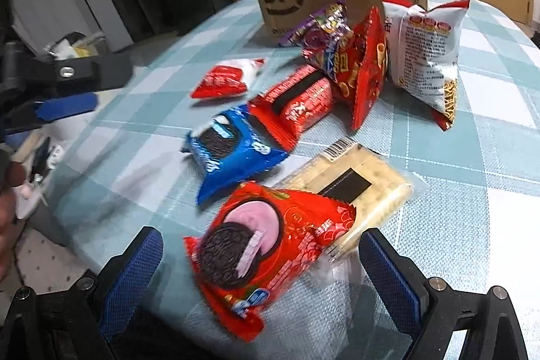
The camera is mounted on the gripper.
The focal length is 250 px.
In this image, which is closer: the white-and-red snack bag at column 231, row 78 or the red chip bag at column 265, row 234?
The red chip bag
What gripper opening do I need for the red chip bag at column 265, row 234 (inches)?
Approximately 1.9 inches
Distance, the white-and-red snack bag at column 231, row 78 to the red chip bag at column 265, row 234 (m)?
Approximately 0.183 metres
